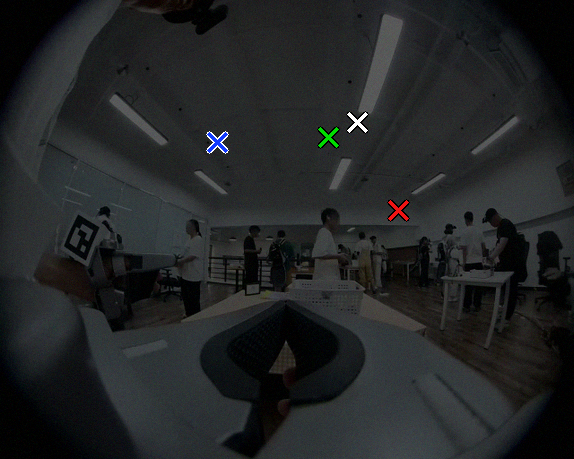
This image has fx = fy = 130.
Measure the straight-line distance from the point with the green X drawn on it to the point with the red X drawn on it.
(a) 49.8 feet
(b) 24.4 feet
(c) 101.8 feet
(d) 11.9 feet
d
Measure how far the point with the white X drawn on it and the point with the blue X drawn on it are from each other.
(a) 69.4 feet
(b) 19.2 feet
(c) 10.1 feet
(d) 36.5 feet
c
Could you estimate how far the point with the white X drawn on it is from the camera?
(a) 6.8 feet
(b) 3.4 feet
a
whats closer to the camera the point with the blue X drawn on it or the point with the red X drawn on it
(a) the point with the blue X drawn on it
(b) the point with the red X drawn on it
a
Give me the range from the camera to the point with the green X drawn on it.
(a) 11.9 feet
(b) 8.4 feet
b
